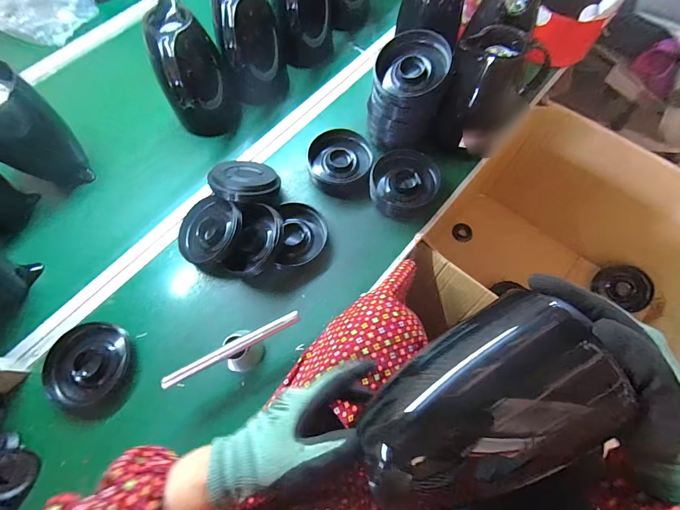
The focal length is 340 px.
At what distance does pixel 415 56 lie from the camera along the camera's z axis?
1.805 ft

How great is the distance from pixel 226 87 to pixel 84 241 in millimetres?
392

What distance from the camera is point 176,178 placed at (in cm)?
65.3

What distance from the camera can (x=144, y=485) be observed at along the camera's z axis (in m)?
0.26

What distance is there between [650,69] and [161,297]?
5.021 feet

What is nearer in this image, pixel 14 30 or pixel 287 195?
pixel 287 195

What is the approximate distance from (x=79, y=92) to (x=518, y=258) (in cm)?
132.6

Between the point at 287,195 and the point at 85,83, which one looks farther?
the point at 85,83

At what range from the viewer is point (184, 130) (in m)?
0.70

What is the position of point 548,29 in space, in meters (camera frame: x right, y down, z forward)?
(0.438, -0.474, 0.706)

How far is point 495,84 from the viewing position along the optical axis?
21.80 inches

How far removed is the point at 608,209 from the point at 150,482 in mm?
1161

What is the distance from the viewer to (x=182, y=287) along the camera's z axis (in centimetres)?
57.1

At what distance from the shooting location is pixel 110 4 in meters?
0.88

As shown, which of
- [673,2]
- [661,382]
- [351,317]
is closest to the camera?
[661,382]

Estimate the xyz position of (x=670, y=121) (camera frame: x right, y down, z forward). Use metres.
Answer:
(1.064, -0.429, 1.080)

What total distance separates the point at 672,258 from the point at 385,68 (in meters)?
0.88

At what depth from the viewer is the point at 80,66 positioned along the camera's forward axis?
0.77 metres

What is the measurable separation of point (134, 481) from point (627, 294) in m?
1.11

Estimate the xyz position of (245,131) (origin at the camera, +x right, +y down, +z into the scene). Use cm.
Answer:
(-20.3, -26.3, 71.7)

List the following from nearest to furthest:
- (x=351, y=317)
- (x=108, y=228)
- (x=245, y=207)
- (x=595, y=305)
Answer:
(x=595, y=305) < (x=351, y=317) < (x=245, y=207) < (x=108, y=228)

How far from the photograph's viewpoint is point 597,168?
912 mm

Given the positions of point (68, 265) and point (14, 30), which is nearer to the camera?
point (68, 265)
